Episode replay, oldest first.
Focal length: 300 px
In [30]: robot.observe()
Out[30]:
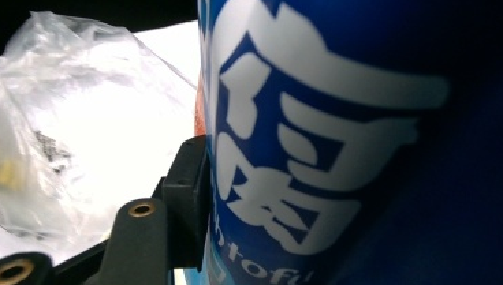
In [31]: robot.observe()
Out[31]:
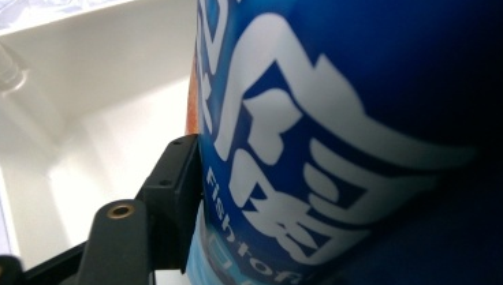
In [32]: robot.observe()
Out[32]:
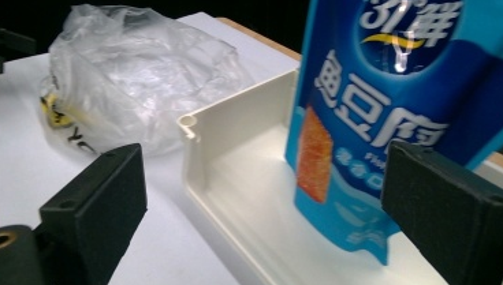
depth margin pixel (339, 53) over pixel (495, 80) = 66 mm.
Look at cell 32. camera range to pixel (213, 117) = 327 mm.
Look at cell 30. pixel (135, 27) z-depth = 624 mm.
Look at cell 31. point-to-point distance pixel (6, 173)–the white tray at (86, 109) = 69 mm.
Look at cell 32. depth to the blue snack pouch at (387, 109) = 200 mm.
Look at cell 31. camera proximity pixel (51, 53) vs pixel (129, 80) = Pixel (51, 53).
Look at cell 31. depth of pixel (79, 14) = 170 mm.
